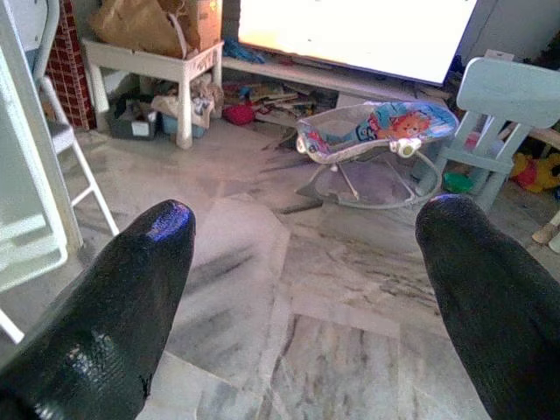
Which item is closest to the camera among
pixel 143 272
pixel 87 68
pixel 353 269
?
pixel 143 272

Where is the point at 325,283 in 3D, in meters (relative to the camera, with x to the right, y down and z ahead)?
(0.139, 0.247, 1.119)

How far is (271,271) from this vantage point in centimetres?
112.8

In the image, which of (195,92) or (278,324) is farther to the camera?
(195,92)

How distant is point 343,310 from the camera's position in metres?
1.047

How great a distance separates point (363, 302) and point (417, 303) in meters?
0.179

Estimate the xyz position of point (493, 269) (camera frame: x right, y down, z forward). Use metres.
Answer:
(0.043, 0.013, 0.072)

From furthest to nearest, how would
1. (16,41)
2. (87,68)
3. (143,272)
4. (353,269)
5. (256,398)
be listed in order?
1. (87,68)
2. (353,269)
3. (256,398)
4. (16,41)
5. (143,272)

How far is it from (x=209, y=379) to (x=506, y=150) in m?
1.313

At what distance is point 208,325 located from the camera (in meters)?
0.946

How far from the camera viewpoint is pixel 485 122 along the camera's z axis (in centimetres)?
139.9

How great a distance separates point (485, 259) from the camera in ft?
0.246

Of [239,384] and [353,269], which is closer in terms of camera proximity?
[239,384]

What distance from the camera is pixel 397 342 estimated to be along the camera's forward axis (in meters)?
0.987

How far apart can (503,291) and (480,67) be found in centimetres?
141.4

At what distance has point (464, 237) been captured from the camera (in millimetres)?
83

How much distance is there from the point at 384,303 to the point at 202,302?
0.547m

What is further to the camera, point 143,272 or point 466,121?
point 466,121

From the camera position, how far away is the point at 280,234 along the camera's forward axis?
1.275 m

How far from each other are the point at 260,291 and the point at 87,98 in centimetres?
124.0

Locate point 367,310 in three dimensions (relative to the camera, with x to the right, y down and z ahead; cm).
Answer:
(25.7, 31.2, 105.9)

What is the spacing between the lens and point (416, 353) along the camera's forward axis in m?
0.969

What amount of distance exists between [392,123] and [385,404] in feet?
3.820
